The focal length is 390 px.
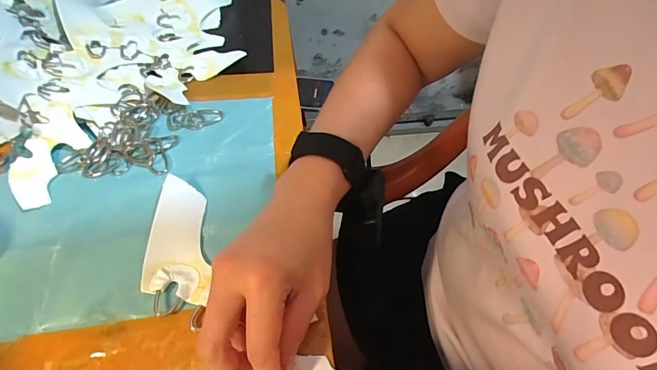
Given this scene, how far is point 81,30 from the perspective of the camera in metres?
0.43

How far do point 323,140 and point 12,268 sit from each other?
259 mm

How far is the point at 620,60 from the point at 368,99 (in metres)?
0.18

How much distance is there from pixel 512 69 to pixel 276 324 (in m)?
0.21

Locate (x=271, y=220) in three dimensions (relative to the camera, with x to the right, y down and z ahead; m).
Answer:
(-0.039, 0.025, 0.267)

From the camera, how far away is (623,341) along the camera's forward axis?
18.2 centimetres

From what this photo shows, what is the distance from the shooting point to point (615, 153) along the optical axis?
20.1 cm

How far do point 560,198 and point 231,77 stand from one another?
1.165 feet

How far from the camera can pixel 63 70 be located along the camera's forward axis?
0.40 metres

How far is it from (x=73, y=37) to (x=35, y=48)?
4.0cm

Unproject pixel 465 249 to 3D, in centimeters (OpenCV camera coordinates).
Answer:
(11.4, 5.3, 32.2)

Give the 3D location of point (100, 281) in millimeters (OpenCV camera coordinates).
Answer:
(-175, 74, 297)

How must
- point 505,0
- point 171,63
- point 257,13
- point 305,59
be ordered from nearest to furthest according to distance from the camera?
point 505,0 → point 171,63 → point 257,13 → point 305,59

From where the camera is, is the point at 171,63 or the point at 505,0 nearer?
the point at 505,0

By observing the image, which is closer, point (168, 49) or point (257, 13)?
point (168, 49)

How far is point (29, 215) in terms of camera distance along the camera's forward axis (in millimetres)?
325

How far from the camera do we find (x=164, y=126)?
1.313 ft

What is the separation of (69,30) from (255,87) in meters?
0.21

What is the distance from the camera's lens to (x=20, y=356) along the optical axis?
0.867 ft

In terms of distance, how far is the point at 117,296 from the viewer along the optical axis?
0.29m

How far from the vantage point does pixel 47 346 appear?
0.27 meters

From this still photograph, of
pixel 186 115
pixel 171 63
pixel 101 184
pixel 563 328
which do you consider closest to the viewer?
pixel 563 328

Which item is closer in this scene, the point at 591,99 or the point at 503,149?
the point at 591,99
